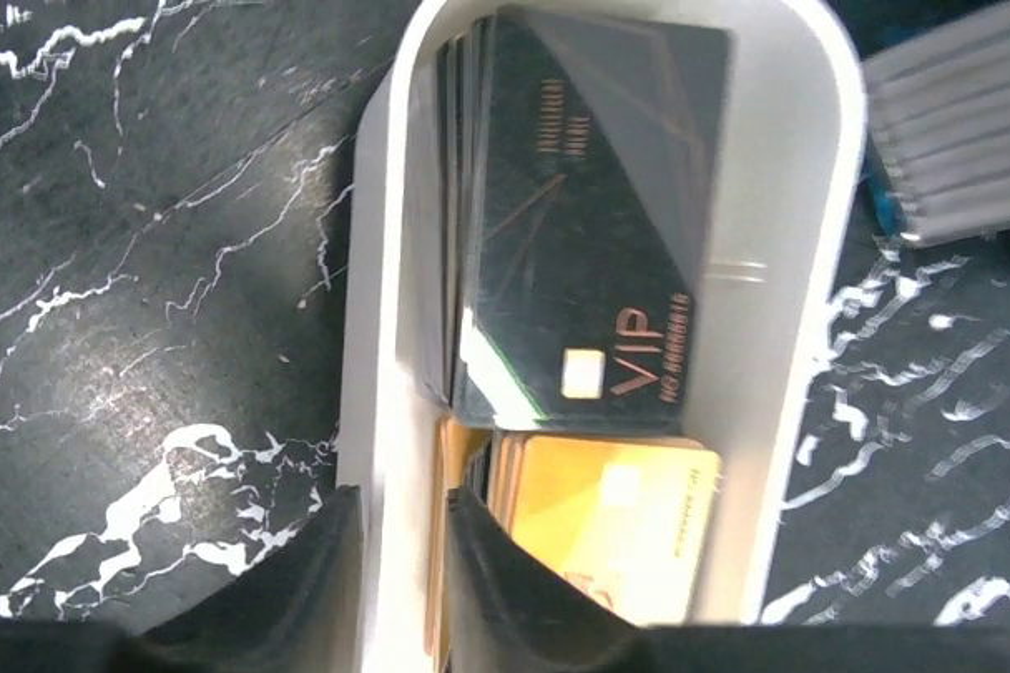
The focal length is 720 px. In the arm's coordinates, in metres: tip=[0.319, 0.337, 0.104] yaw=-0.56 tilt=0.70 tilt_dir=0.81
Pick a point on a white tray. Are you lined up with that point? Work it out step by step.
White tray: at (793, 120)
Going straight down, the gripper lands at: (379, 460)
Offset right in the picture ≈ 0.086 m
Offset up in the picture ≈ 0.079 m
Picture right, in the arm's axes = (cos(yaw), sin(yaw)) = (cos(-0.56), sin(-0.56)) = (0.847, -0.531)
Picture up, in the arm's axes = (-sin(yaw), cos(yaw)) = (0.531, 0.847)
Move = offset right · picture right + offset up · picture up = 0.086 · (0.847, -0.531) + 0.079 · (0.531, 0.847) = (0.115, 0.021) m
Target = tip + move = (0.319, 0.337) + (0.115, 0.021) = (0.434, 0.358) m
Length of the move = √(0.115² + 0.021²) = 0.117 m
Lined up (within 0.02 m)? 0.117 ≥ 0.02, so no
